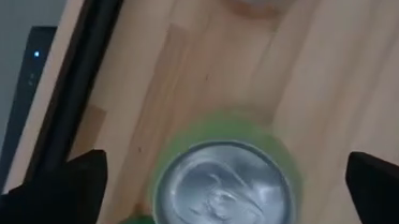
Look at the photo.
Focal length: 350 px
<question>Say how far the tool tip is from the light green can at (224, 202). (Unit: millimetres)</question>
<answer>23</answer>
